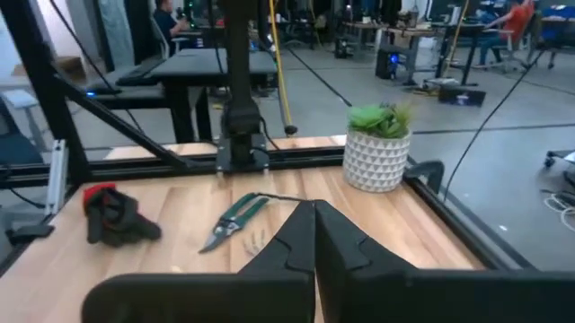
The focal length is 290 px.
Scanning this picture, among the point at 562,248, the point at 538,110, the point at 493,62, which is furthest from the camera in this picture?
the point at 493,62

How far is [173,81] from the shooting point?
1.052 metres

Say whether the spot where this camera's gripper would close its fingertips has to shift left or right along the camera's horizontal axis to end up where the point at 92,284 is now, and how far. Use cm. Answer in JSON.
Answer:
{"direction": "left", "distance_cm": 28.8}

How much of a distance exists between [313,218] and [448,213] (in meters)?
0.540

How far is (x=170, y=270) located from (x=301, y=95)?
420.9 centimetres

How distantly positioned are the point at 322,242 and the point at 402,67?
5.904 meters

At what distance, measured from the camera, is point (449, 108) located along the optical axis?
387.1 cm

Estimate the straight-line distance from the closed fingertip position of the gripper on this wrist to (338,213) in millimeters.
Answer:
18

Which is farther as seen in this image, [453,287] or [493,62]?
[493,62]

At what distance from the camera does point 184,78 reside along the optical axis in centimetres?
104.9

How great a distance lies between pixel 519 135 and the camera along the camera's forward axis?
3044 mm

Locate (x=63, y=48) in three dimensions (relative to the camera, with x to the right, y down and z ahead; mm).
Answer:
(-3423, -1788, 4446)

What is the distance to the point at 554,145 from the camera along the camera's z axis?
9.245ft

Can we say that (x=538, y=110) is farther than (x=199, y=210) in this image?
Yes

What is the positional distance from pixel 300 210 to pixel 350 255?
31 mm

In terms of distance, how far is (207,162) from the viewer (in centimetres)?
68.9

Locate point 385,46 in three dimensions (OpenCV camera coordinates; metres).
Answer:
(1.842, -2.150, 5.292)

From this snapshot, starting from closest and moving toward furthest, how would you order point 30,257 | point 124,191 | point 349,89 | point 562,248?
1. point 30,257
2. point 124,191
3. point 562,248
4. point 349,89

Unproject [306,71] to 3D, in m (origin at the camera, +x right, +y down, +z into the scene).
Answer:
(0.435, -1.859, 5.845)

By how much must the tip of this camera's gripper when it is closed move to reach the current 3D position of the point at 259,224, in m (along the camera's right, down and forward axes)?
(-0.058, 0.093, 0.420)

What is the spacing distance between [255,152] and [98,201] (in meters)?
0.340

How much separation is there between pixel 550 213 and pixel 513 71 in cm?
473.5

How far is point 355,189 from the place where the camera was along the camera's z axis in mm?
631

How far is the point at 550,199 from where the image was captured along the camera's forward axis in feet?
6.669

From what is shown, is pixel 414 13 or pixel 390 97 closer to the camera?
pixel 390 97

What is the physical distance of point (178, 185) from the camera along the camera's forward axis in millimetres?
647

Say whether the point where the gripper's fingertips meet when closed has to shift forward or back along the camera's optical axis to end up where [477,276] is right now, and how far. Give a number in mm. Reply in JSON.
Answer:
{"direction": "back", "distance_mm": 73}
